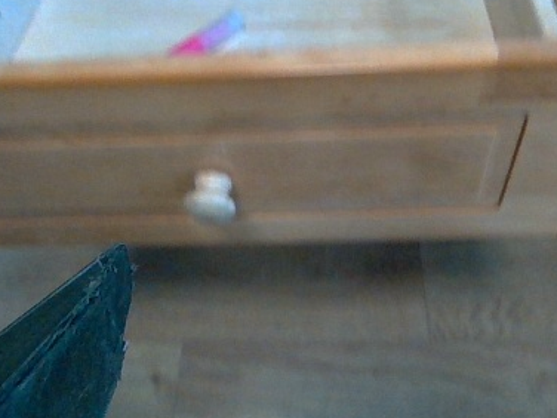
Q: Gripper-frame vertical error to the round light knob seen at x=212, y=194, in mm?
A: 113 mm down.
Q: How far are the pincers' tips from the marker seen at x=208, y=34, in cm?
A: 31.7 cm.
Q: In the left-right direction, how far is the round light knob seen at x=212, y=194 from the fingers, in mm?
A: 61 mm to the left.
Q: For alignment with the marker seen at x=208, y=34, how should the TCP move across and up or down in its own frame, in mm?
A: 81 mm to the left and 74 mm down.
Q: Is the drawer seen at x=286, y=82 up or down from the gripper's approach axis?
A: Down.
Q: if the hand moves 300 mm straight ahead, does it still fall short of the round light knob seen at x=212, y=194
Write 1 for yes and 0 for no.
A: 0
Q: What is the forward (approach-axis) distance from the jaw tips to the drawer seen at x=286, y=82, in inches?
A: 6.0 in.
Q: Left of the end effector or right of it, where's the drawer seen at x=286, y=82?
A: Left.
